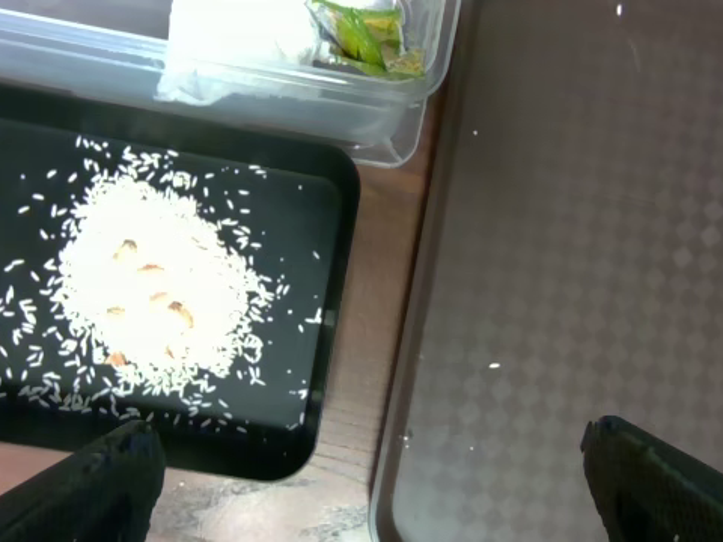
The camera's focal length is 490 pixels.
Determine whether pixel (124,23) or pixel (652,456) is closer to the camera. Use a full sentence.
Between pixel (124,23) and pixel (652,456), the lens is nearest to pixel (652,456).

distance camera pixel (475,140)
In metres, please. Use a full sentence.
As far as I can tell, pixel (475,140) is 0.319 m from the camera.

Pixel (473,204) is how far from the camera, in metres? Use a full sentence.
Seen from the camera, pixel (473,204) lies at a depth of 0.316 m.

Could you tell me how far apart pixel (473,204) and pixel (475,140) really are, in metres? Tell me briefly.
The Euclidean distance from pixel (473,204) to pixel (475,140) measures 0.042 m.

